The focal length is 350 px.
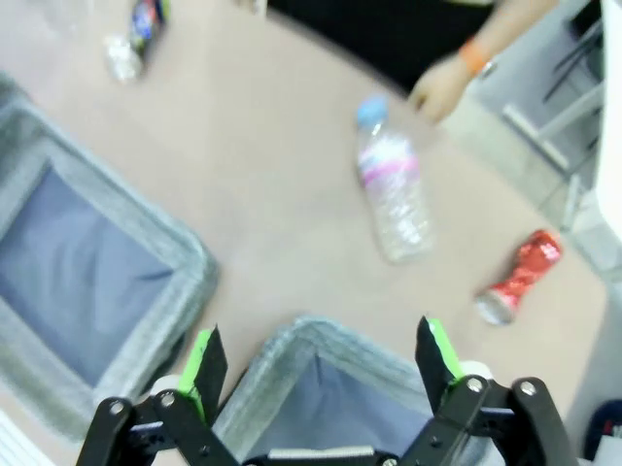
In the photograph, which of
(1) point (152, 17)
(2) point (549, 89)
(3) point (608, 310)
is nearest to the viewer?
(1) point (152, 17)

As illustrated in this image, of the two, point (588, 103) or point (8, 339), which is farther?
point (588, 103)

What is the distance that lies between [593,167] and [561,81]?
54.8 cm

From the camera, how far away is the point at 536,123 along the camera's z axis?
156.1 cm

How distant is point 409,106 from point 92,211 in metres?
0.389

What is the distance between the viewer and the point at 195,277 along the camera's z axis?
0.263 m

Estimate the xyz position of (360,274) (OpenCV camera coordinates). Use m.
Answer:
(0.053, 0.034, 0.362)

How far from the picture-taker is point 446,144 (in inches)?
16.15

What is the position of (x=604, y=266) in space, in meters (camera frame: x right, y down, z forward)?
(0.720, 0.063, 0.650)

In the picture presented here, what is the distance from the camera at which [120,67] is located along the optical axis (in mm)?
346

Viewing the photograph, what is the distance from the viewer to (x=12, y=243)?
0.304m

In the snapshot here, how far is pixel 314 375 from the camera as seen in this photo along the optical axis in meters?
0.326

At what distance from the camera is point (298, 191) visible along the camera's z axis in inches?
14.60

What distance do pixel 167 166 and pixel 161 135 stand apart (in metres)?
0.040

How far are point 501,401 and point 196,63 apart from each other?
44.3cm

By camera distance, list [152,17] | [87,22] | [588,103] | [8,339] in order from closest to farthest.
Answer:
1. [8,339]
2. [152,17]
3. [87,22]
4. [588,103]

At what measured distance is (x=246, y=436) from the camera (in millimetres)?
303

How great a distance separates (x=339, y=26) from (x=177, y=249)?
1.299 feet

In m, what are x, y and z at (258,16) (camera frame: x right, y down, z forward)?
(-0.068, -0.304, 0.414)

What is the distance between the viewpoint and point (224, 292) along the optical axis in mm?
339

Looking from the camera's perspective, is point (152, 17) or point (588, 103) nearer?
point (152, 17)

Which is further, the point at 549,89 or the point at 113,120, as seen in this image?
the point at 549,89

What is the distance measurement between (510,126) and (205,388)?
1901 millimetres
